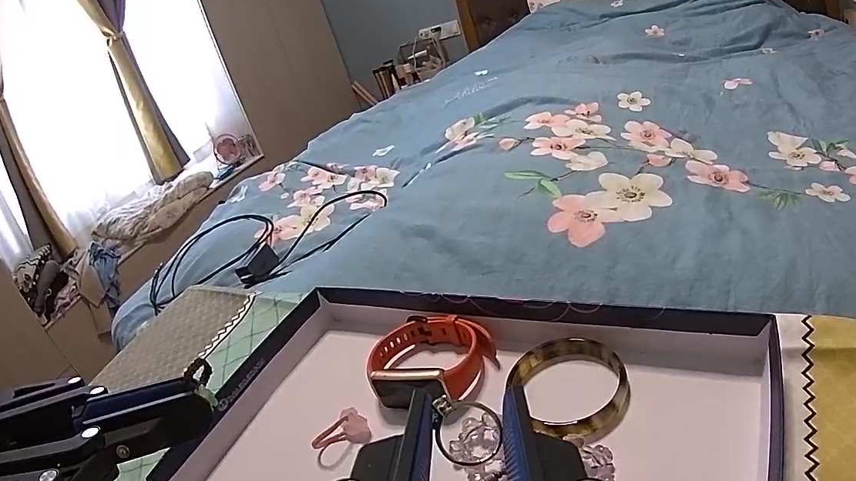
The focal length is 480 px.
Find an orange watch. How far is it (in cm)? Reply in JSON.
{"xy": [394, 386], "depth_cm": 24.5}
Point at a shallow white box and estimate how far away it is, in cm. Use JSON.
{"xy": [699, 438], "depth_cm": 18.6}
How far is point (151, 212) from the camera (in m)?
1.835
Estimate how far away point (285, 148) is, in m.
2.435
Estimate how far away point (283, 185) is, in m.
1.037
